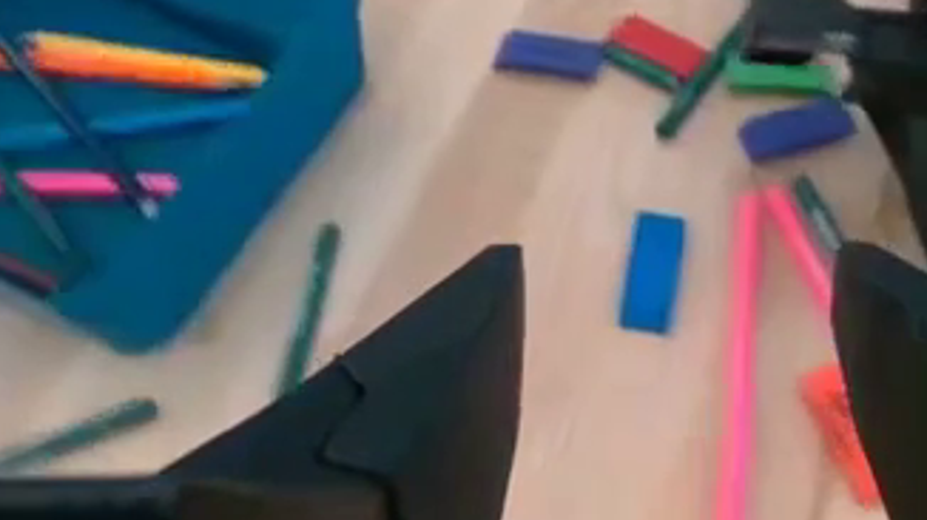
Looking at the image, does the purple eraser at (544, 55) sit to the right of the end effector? No.
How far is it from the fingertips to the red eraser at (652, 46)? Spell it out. Thirteen inches.
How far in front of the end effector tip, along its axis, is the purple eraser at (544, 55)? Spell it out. Thirteen inches.
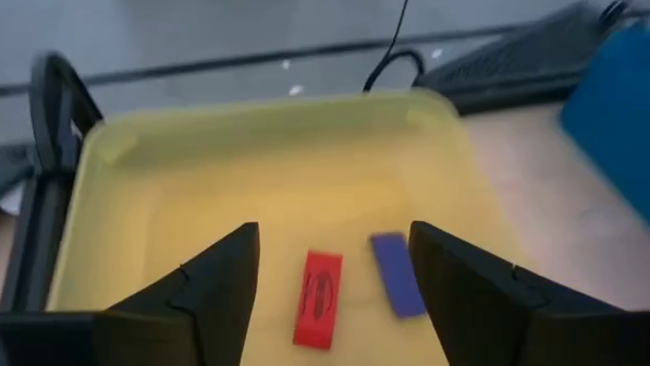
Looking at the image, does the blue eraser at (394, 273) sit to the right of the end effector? Yes.
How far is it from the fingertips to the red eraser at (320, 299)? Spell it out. Four inches.
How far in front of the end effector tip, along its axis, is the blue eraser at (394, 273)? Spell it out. Three inches.
